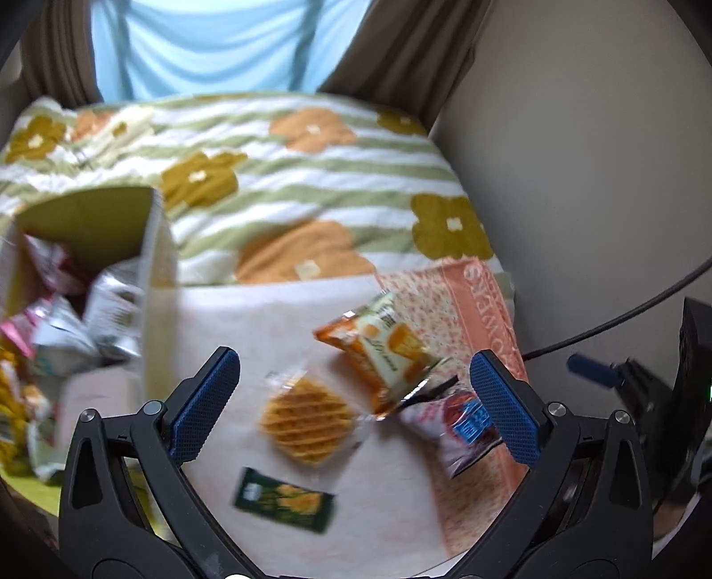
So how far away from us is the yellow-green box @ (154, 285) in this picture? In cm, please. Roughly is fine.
around 20 centimeters
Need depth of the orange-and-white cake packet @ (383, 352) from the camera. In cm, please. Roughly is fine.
around 26 centimeters
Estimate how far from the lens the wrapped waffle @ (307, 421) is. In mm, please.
around 234 millimeters
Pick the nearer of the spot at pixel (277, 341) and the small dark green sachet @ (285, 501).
the small dark green sachet @ (285, 501)
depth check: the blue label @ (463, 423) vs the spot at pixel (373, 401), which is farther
the spot at pixel (373, 401)
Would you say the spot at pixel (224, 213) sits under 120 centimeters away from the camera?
yes
